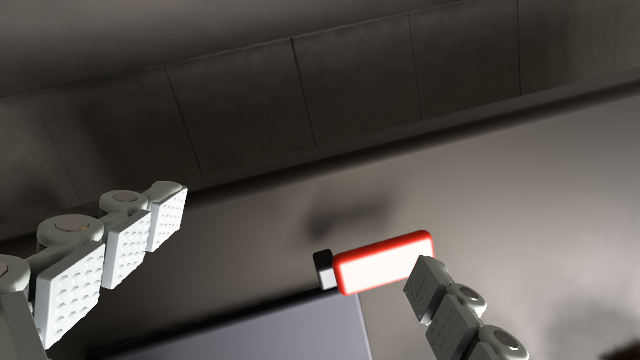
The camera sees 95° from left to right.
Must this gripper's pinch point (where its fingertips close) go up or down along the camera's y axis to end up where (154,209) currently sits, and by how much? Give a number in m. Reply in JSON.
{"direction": "up", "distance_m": 0.019}

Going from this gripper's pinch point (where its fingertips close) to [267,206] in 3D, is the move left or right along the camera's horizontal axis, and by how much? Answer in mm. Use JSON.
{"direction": "left", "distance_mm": 38}

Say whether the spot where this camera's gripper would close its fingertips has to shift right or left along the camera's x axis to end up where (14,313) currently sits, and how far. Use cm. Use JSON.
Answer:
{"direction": "left", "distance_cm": 5.1}

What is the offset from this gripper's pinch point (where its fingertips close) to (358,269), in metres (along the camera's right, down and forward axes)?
(0.038, 0.038, 0.079)

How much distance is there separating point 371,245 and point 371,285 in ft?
0.103

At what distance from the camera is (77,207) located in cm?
31.3

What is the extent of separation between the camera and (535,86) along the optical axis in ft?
3.668

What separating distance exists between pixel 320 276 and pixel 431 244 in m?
0.090

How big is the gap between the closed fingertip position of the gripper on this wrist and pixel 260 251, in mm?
143

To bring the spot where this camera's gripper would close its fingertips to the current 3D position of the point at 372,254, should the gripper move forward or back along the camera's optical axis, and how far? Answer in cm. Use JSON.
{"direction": "forward", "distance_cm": 7.8}

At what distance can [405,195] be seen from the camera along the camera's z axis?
28.5 centimetres

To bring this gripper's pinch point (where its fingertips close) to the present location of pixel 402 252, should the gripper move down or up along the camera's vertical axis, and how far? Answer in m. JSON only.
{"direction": "down", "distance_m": 0.025}

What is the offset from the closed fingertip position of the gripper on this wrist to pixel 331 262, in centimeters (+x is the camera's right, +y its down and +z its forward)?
(1.8, 3.5, 8.8)

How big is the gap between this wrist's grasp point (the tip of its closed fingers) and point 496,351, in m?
0.087

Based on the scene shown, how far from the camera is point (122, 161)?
967mm

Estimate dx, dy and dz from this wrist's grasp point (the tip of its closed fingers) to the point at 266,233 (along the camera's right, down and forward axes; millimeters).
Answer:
(-40, 19, 127)

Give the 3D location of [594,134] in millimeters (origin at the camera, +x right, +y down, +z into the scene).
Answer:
(277, -46, 299)

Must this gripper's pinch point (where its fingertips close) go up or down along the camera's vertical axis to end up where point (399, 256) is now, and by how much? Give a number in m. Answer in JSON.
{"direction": "down", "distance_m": 0.029}

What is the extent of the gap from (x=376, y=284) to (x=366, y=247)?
3.1 cm

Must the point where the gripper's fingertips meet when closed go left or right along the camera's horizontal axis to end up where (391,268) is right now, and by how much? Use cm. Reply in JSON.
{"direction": "right", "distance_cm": 6.4}
